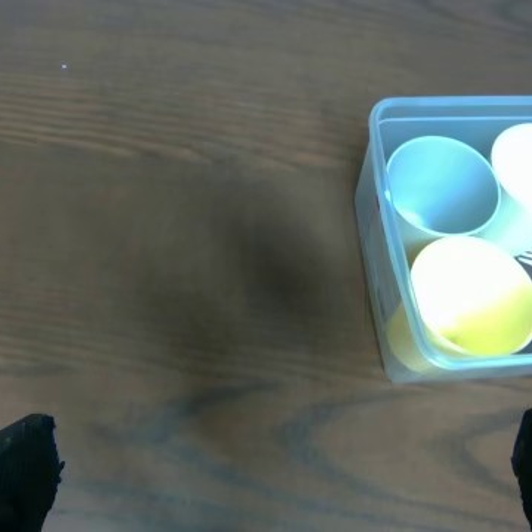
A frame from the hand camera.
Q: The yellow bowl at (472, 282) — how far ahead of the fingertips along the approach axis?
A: 0.197 m
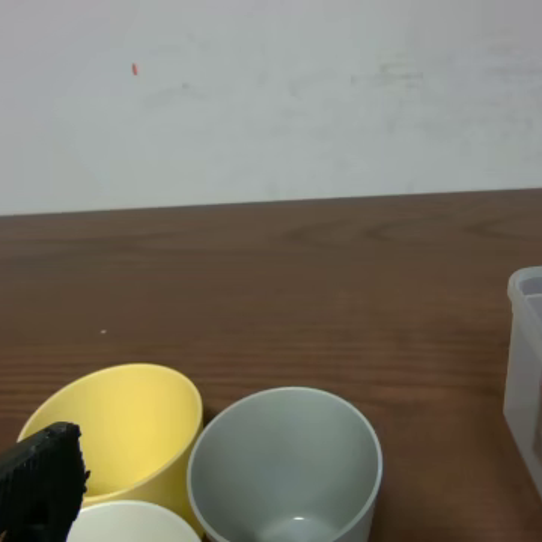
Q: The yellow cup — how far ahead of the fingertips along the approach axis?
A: 0.126 m
